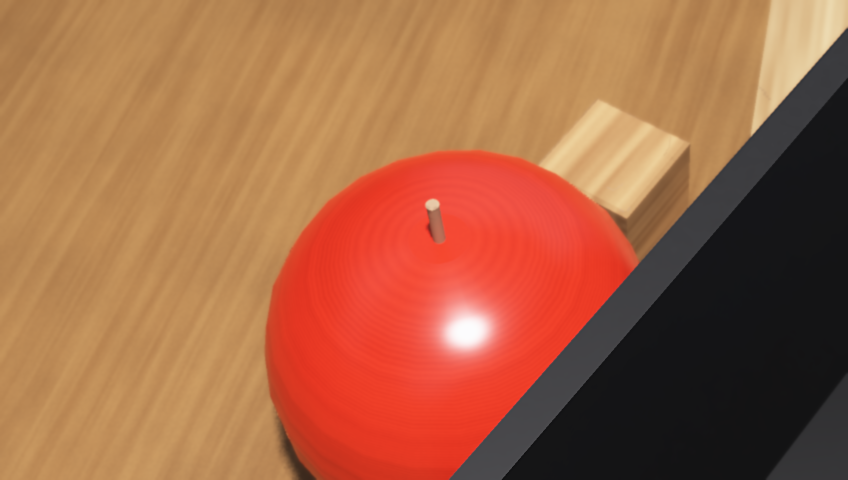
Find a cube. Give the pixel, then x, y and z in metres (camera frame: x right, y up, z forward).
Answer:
[626, 171], at (0.046, 0.016, 0.325)

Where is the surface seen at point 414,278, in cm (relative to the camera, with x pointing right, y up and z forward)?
(-0.2, -0.7, 25.8)

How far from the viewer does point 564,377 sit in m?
0.186

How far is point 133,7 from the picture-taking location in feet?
1.371

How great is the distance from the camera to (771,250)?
222mm

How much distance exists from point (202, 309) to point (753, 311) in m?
0.161

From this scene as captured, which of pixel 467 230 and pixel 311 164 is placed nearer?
pixel 467 230

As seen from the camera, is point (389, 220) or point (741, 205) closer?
point (741, 205)

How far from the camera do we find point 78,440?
332 millimetres

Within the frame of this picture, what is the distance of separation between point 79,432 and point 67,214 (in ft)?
0.219

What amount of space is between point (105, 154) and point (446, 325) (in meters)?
0.164

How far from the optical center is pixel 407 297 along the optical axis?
256 mm

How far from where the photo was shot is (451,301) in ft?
0.835

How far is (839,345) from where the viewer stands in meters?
0.293

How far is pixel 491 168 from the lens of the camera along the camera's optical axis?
27.6 cm

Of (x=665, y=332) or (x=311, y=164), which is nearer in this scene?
(x=665, y=332)

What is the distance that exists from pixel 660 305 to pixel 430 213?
0.068 metres

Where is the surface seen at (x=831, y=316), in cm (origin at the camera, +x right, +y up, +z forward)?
(7.9, -1.5, 27.5)
